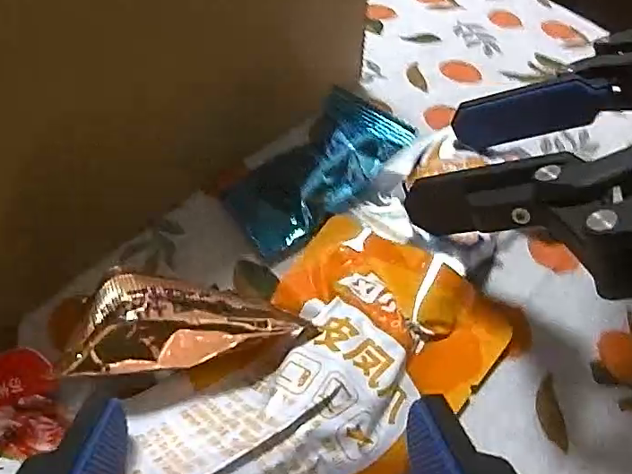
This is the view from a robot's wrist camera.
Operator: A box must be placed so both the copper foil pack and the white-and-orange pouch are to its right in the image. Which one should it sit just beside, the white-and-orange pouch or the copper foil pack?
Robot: The copper foil pack.
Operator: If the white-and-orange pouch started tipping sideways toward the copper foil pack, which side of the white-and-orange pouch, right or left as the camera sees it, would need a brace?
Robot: Left.
